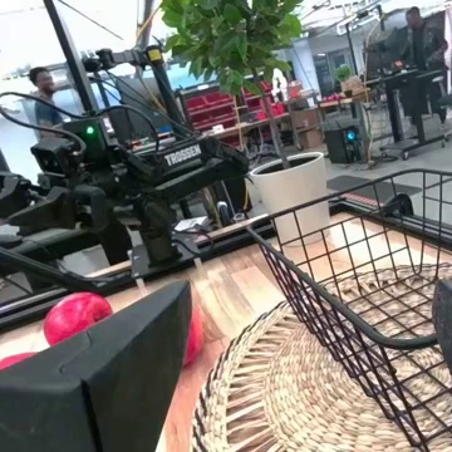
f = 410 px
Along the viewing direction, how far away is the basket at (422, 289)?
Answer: Approximately 17.8 in.
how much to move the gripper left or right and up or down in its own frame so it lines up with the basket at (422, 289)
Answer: Right: 6.1 in, down: 6.6 in.
